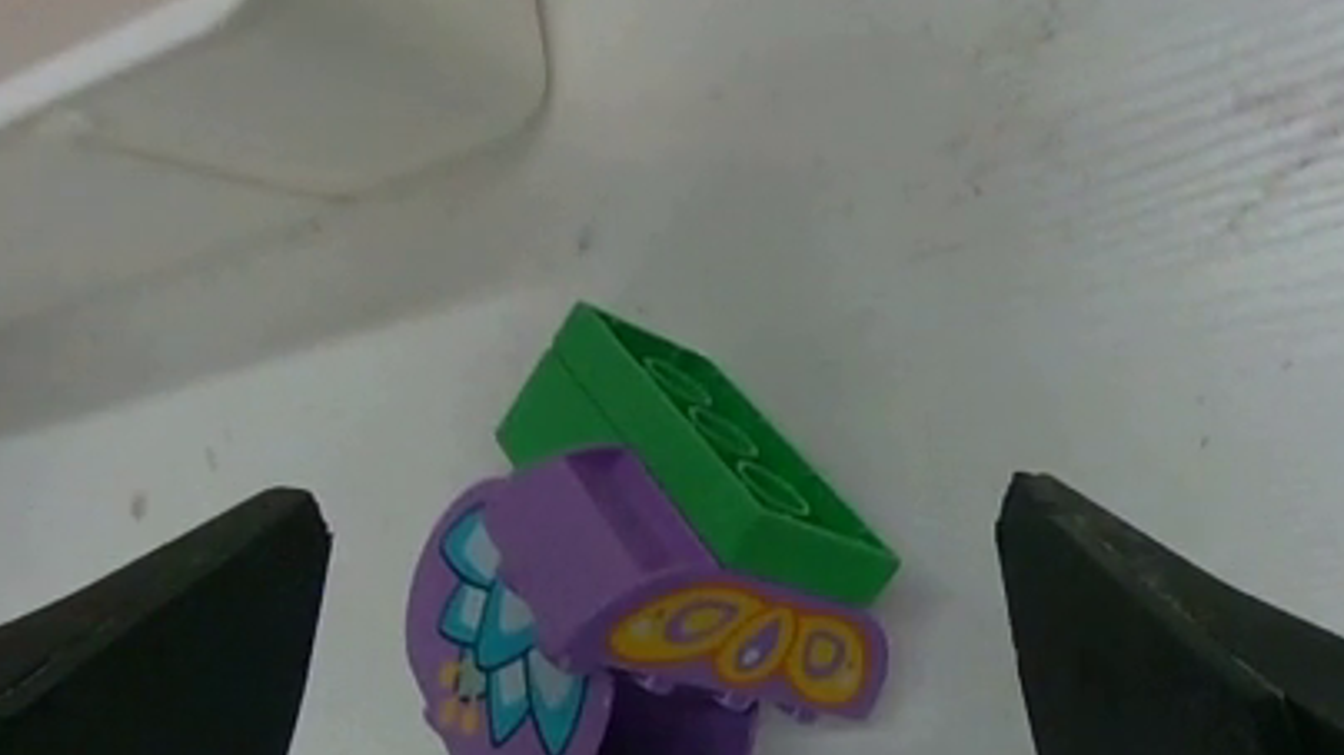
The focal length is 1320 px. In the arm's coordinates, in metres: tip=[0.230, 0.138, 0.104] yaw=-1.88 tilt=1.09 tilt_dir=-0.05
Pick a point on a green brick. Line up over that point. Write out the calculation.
Green brick: at (760, 510)
Spot straight below the gripper: (791, 513)
Offset right in the image ≈ -0.002 m
Offset up in the image ≈ 0.000 m
Image right, in the arm's axes = (cos(yaw), sin(yaw)) = (cos(-1.88), sin(-1.88)) = (-0.304, -0.953)
Image up, in the arm's axes = (-sin(yaw), cos(yaw)) = (0.953, -0.304)
Move = offset right × image right + offset up × image up = -0.002 × (-0.304, -0.953) + 0.000 × (0.953, -0.304) = (0.001, 0.002) m
Target = tip + move = (0.230, 0.138) + (0.001, 0.002) = (0.231, 0.140) m
Distance to move = √(0.001² + 0.002²) = 0.002 m
Lined up before moving (within 0.02 m)? 0.002 < 0.02, so yes
